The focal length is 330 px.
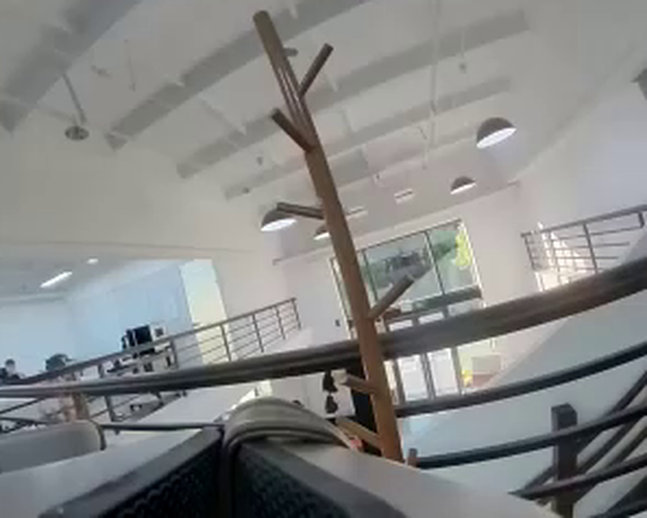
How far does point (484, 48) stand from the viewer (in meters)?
3.98

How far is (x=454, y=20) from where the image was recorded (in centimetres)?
348.5

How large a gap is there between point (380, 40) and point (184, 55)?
2273mm

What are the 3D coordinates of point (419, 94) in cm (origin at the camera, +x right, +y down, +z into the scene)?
(148.4, -238.8, 473.8)

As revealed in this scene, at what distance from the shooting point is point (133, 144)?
388.3 centimetres

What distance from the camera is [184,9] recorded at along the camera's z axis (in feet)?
7.78

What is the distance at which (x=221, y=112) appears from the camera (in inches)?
154.81

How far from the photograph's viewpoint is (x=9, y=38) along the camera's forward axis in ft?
5.19

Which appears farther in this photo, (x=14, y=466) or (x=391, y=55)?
(x=391, y=55)

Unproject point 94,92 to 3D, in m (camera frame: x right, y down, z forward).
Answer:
(-2.220, -1.779, 2.634)

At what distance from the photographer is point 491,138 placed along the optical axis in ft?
12.88

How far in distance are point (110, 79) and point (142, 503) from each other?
12.268 feet

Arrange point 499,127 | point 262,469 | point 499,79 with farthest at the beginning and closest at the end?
point 499,79
point 499,127
point 262,469

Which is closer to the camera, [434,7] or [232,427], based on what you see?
[232,427]

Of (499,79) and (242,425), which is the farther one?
(499,79)

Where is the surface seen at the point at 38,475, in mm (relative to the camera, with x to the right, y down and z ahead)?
(-67, 55, 52)

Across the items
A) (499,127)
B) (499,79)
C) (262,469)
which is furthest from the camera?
(499,79)

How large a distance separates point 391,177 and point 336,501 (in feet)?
22.29

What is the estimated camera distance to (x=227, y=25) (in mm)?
2768

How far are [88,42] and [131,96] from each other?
923mm

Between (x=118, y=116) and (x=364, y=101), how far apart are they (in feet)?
10.91

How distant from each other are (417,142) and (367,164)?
974 millimetres

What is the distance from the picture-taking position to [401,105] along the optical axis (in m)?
4.92
